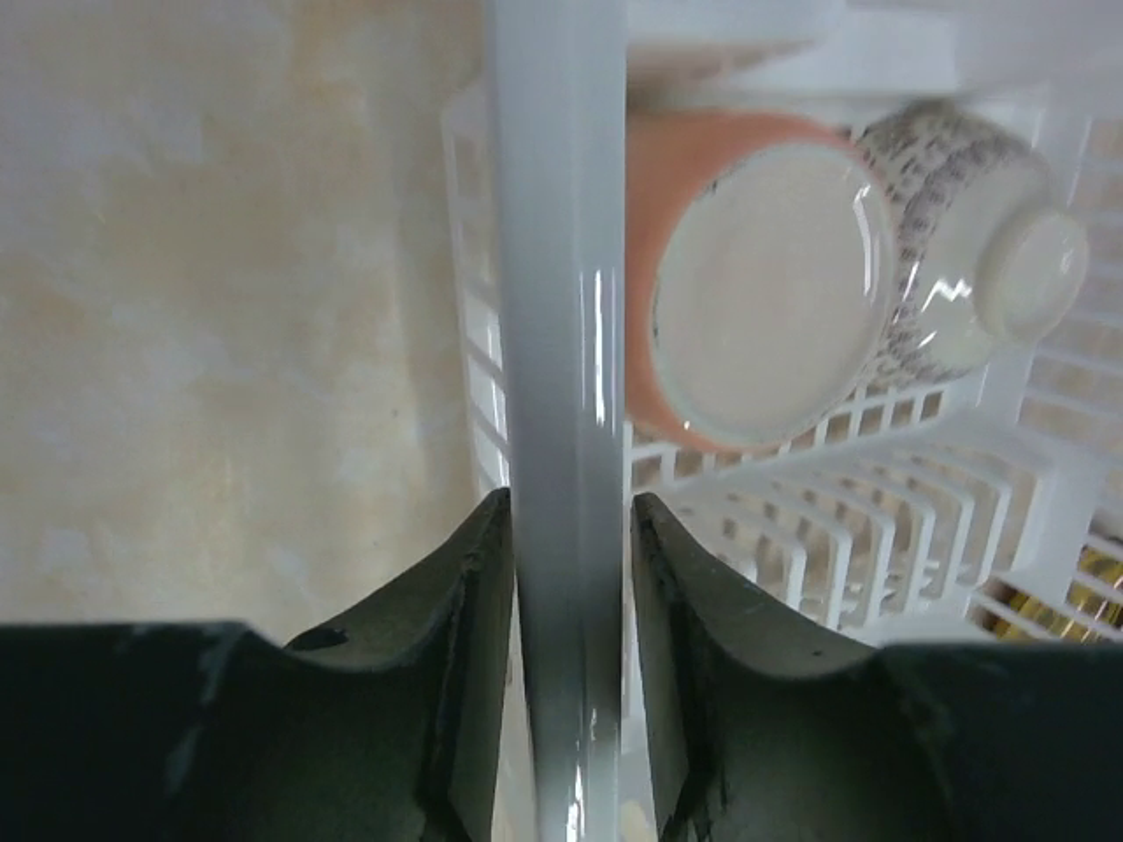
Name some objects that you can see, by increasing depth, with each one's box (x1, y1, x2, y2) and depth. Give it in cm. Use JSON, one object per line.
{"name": "orange ceramic mug", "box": [625, 112, 895, 451], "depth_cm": 15.3}
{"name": "white patterned bowl", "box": [858, 102, 1088, 388], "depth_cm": 23.6}

